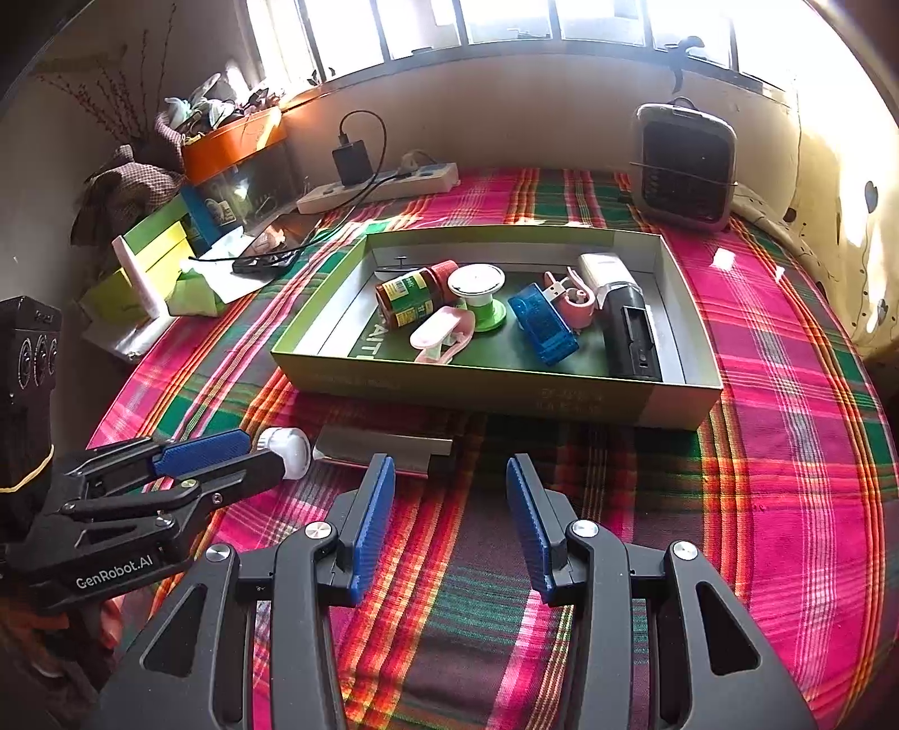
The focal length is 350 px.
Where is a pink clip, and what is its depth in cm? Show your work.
Location: (450, 325)
Endpoints: (427, 319), (458, 352)
Apparent size = sqrt((458 - 427)^2 + (352 - 319)^2) = 45 px
Real size ≈ 2.6 cm
Distance = focal length * real size / apparent size = 350 * 2.6 / 45 = 20.2 cm
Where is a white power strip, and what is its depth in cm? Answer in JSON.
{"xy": [432, 178], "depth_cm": 40.8}
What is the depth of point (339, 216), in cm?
44.1
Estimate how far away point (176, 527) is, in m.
0.079
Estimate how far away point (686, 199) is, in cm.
25.6
